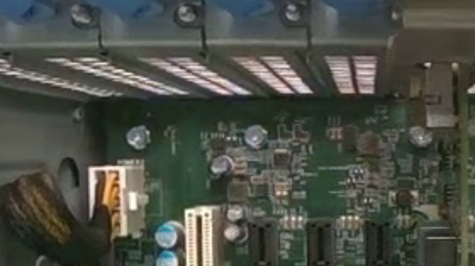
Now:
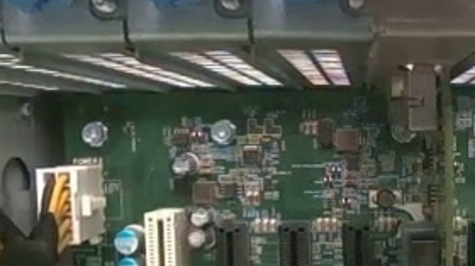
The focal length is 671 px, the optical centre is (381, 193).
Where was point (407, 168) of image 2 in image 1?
[424, 171]
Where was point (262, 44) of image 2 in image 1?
[315, 51]
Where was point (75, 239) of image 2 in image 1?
[122, 231]
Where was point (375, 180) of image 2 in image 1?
[394, 181]
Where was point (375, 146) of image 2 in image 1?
[395, 150]
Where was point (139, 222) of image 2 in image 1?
[178, 218]
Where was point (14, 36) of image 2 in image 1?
[110, 40]
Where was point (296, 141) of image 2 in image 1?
[322, 145]
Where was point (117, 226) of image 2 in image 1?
[157, 221]
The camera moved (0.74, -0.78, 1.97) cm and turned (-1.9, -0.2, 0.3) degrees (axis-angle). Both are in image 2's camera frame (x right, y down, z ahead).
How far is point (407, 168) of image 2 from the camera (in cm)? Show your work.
Same point in image 1: (424, 171)
Lens distortion: small
Corrected for the turn = (424, 171) rotated by (1.9, 0.2, -0.3) degrees = (426, 148)
Shift in y = 148 - 168 = -20 px
Pixels from centre = 148 - 193 = -45 px
Depth = (focal length * move down - pixels from centre * move ahead) / shift = (671 * (-0.78) - (-45) * 1.97) / (-20) = (-523.38 - (-88.65)) / (-20) = -434.73 / (-20) = 21.7 cm
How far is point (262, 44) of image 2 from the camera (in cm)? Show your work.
Same point in image 1: (315, 51)
Lens distortion: small
Corrected for the turn = (315, 51) rotated by (1.9, 0.2, -0.3) degrees = (316, 28)
Shift in x = 316 - 262 = 54 px
Pixels from centre = 316 - 381 = -65 px
Depth = (focal length * move right - pixels from centre * move ahead) / shift = (671 * 0.74 - (-65) * 1.97) / 54 = (496.54 - (-128.05)) / 54 = 624.59 / 54 = 11.6 cm
